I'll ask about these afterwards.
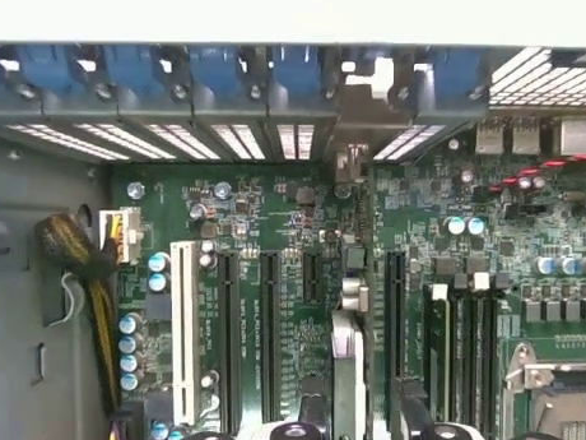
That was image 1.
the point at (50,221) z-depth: 18.5 cm.
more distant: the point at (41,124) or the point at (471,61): The point at (41,124).
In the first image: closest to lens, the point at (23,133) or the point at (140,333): The point at (23,133).
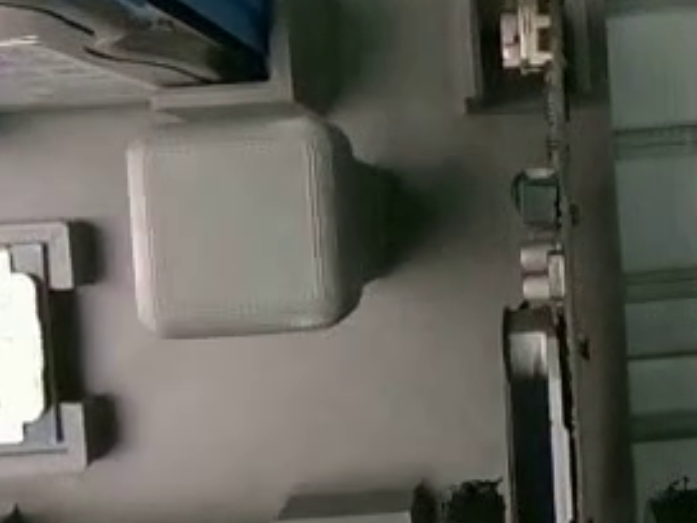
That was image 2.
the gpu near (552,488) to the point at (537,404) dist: 1.7 cm.
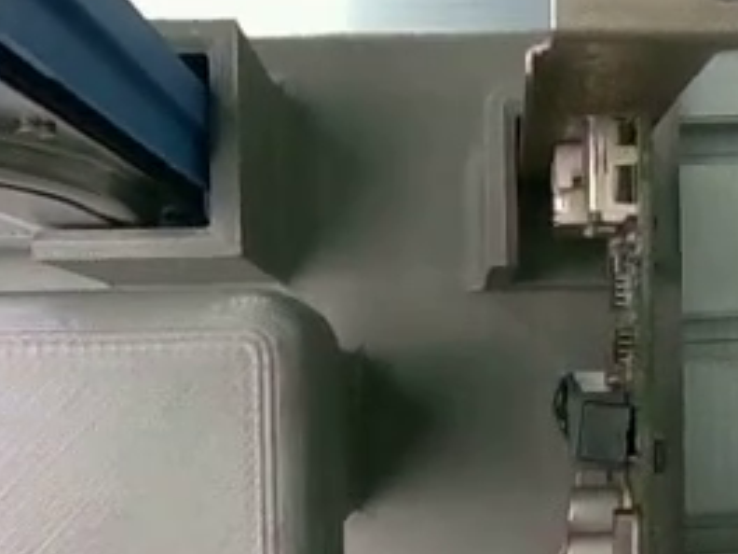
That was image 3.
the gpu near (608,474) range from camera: 15.0 cm.
